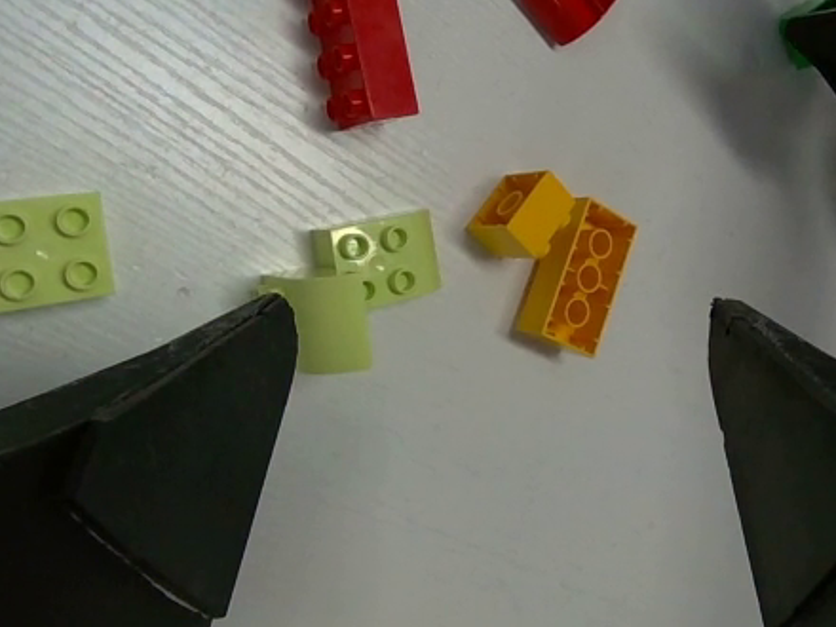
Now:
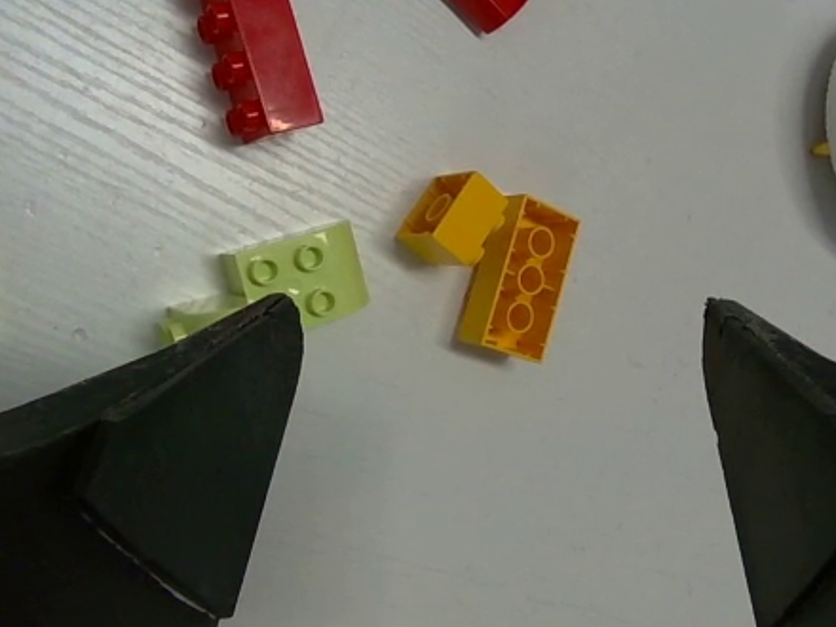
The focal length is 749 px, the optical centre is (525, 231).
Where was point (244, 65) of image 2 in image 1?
[353, 56]
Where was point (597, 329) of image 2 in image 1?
[643, 333]
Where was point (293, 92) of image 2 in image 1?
[394, 84]
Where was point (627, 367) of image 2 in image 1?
[668, 372]
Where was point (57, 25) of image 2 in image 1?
[188, 9]
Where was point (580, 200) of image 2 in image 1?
[637, 207]
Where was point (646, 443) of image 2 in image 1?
[681, 447]
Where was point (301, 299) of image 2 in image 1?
[383, 277]
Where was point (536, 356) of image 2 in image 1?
[590, 350]
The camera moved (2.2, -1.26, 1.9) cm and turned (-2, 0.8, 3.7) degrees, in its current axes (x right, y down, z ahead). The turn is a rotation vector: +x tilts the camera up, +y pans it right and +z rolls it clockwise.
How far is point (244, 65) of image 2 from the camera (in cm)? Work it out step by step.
In image 1: (353, 56)
Lens distortion: small
With the camera's turn undone = (353, 56) rotated by (2, -0.8, -3.7) degrees = (328, 40)
Shift in x = 328 - 244 = 84 px
Pixels from centre = 328 - 525 = -197 px
Depth = (focal length × move right - pixels from centre × move ahead) / shift = (749 × 2.2 - (-197) × 1.9) / 84 = (1647.8 - (-374.3)) / 84 = 2022.1 / 84 = 24.1 cm
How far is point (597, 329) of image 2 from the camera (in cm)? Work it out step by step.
In image 1: (643, 333)
Lens distortion: small
With the camera's turn undone = (643, 333) rotated by (2, -0.8, -3.7) degrees = (637, 299)
Shift in x = 637 - 597 = 40 px
Pixels from centre = 637 - 525 = 112 px
Depth = (focal length × move right - pixels from centre × move ahead) / shift = (749 × 2.2 - 112 × 1.9) / 40 = (1647.8 - 212.8) / 40 = 1435 / 40 = 35.9 cm
